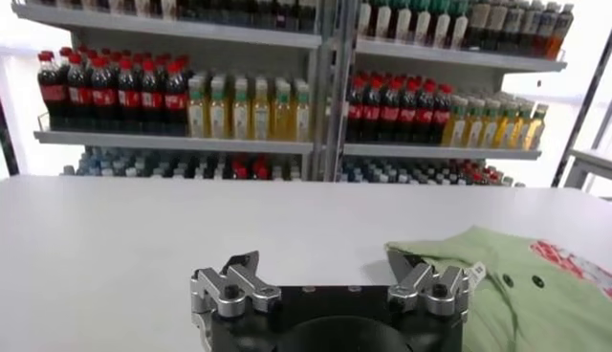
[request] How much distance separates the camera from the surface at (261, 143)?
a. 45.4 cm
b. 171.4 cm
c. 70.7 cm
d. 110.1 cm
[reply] d
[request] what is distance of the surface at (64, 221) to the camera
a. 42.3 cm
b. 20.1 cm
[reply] a
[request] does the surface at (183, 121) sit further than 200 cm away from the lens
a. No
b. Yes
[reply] a
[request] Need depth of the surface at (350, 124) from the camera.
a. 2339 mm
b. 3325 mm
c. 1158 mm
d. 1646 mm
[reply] c
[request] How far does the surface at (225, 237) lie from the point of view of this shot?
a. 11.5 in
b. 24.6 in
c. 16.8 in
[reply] c
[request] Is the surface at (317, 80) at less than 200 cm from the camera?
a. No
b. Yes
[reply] b
